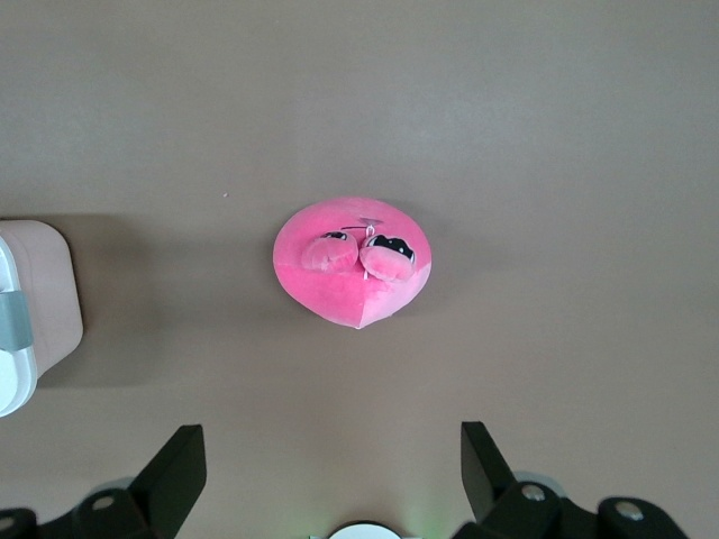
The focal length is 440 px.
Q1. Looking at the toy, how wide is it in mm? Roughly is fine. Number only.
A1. 171

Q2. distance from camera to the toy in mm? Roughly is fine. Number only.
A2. 433

